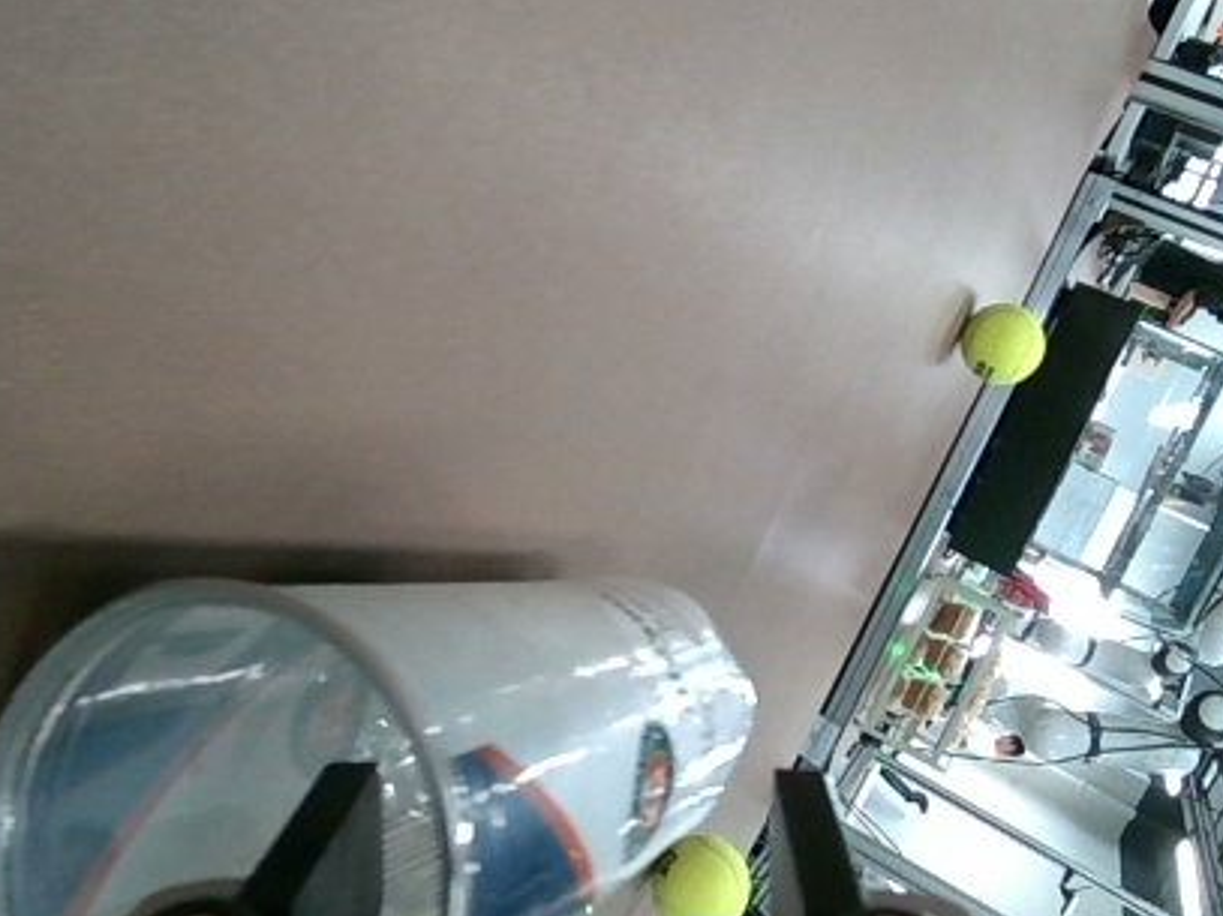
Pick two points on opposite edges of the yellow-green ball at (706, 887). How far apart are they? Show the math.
Actual span ~ 6.6 cm
Endpoints: (653, 887), (749, 887)
Span in pixels = 749 - 653 = 96 px
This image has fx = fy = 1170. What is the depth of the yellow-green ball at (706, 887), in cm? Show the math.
Depth = focal length * actual span / span in pixels = 1170 * 6.6 / 96 = 80.4 cm
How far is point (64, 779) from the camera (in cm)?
16.6
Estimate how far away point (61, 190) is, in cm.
13.2
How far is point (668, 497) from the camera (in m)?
0.410
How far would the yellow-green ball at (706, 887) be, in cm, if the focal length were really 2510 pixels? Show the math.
Depth = focal length * actual span / span in pixels = 2510 * 6.6 / 96 = 172.6 cm
